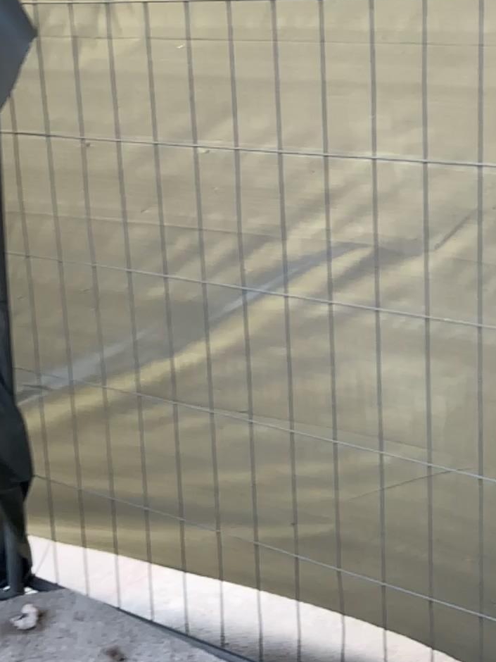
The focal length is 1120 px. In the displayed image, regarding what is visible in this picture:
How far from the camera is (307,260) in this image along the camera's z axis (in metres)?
2.69

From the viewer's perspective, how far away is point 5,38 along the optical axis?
244cm

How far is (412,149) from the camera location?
2.39 m

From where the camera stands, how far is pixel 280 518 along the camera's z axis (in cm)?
299

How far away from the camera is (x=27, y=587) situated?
287cm

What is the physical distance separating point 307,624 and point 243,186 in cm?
115

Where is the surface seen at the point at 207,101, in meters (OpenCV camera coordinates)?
(-0.10, -0.55, 2.67)

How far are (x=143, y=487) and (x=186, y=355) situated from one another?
1.40 feet

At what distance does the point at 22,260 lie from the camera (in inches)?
124

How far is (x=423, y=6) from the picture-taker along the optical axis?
2.18 m

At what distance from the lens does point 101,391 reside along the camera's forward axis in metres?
3.12

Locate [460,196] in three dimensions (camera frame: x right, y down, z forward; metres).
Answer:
(0.45, -0.29, 2.38)

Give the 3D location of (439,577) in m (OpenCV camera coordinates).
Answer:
(0.47, 0.60, 2.78)

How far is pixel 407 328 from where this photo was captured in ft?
8.62
